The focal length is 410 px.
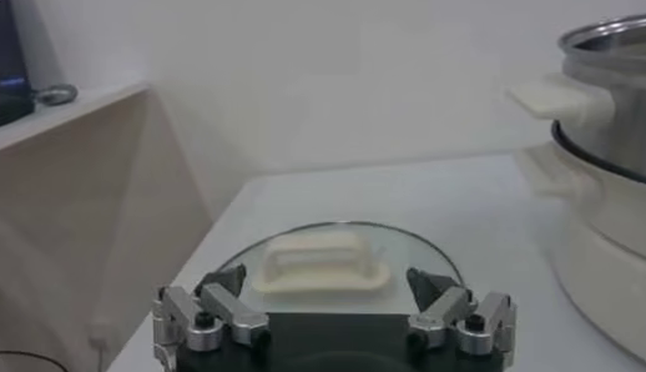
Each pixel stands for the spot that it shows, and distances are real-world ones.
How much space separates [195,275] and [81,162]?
1.753 feet

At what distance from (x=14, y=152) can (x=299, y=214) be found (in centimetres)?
72.5

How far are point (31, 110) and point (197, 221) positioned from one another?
37.7 cm

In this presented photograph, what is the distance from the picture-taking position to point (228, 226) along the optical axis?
60.8 centimetres

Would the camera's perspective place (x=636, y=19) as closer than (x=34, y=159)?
Yes

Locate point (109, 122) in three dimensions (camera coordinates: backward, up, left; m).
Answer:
(-0.817, 0.128, 0.435)

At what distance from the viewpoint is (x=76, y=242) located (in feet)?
3.150

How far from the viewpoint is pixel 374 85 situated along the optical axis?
0.694m

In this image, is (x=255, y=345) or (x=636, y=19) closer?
(x=255, y=345)

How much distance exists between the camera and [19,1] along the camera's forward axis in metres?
0.752

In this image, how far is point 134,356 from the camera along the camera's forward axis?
40.5 cm

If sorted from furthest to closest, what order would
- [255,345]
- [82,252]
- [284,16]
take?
[82,252], [284,16], [255,345]

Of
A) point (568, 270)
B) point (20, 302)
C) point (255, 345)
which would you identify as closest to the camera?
point (255, 345)

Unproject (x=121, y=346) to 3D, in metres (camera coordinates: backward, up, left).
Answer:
(-1.075, -0.423, 0.533)

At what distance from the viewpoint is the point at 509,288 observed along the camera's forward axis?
40.2 centimetres

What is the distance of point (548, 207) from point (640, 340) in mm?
250

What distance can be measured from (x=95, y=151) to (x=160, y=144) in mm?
159

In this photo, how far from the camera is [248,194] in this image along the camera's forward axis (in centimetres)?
70.5

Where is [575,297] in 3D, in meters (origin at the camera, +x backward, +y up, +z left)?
(-0.346, -0.092, -0.209)

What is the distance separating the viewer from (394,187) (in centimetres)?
63.6

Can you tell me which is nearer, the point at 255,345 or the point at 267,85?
the point at 255,345

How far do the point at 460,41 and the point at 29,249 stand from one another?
108.5cm

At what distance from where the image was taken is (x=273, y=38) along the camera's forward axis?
0.694 m
